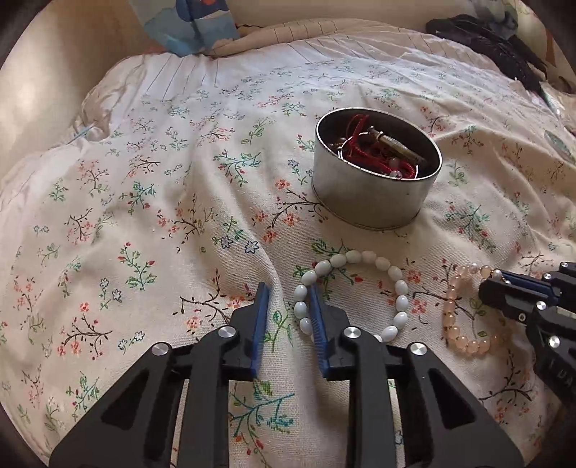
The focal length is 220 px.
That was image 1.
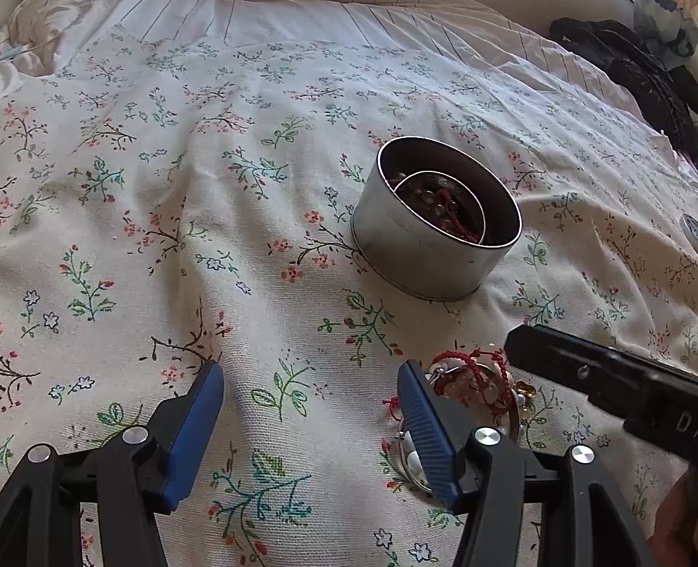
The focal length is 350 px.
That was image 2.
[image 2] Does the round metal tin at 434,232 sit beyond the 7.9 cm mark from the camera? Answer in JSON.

{"value": true}

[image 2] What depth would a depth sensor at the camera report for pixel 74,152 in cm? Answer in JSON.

{"value_cm": 18.9}

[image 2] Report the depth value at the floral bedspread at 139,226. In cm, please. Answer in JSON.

{"value_cm": 20.1}

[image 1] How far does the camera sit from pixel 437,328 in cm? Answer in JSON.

{"value_cm": 10.0}

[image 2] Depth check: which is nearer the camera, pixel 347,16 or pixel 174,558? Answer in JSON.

{"value": "pixel 174,558"}

